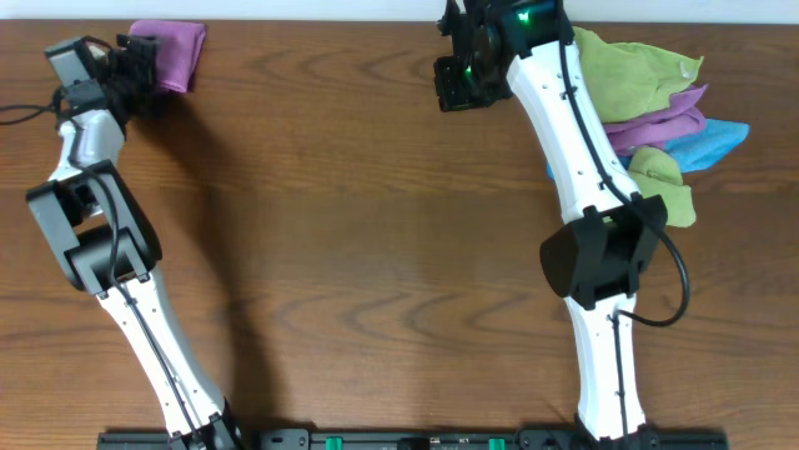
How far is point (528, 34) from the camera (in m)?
0.569
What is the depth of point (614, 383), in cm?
64.1
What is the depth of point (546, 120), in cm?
56.7
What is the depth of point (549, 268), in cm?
61.5
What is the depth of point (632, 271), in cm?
58.6
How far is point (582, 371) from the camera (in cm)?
67.3
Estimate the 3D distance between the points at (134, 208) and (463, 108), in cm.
42.5
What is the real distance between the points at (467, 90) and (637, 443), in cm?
47.6
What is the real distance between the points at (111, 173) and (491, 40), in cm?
42.6
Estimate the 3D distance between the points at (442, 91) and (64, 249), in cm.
47.6
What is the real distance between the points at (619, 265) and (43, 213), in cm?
60.1
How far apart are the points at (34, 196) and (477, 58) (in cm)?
51.2
